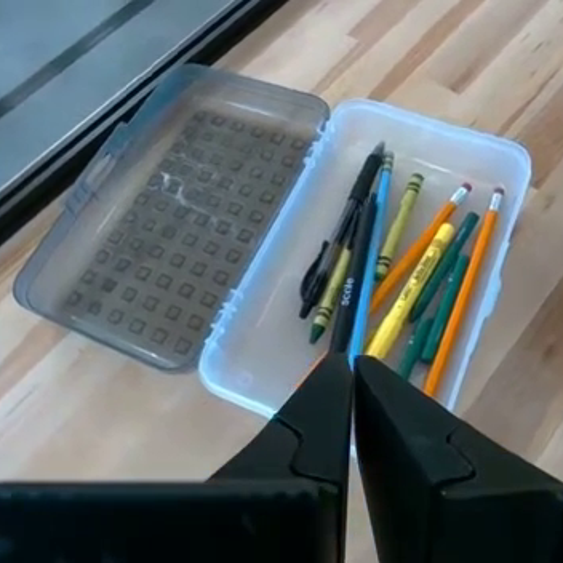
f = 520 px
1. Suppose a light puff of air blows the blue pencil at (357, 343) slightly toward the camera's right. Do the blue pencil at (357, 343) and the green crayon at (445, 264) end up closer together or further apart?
Closer together.
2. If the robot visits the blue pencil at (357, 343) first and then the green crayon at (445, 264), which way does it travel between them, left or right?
Right.
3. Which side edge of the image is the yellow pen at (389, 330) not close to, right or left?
Left.
